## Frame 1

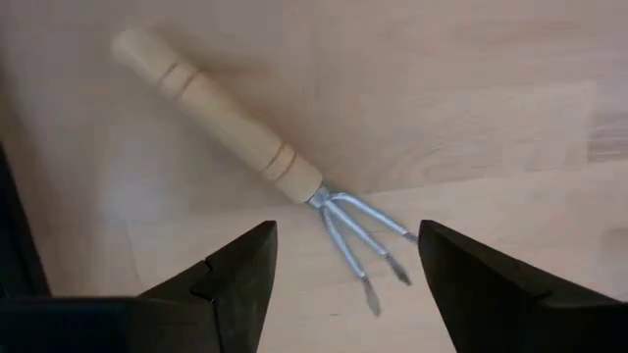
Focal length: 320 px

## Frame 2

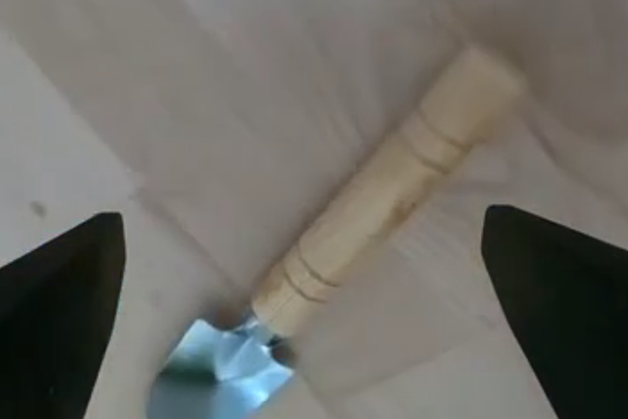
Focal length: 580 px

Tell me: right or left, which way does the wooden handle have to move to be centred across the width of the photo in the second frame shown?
left
